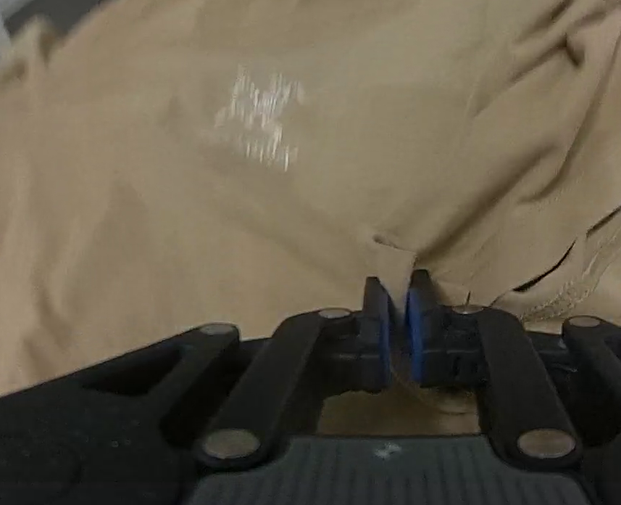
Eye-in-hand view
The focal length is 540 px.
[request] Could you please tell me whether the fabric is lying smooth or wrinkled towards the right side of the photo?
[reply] Wrinkled, with loose folds
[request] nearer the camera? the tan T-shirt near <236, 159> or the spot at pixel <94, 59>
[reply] tan T-shirt near <236, 159>
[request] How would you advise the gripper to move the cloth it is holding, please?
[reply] Keep a firm grip and lift slowly
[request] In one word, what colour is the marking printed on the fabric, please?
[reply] White
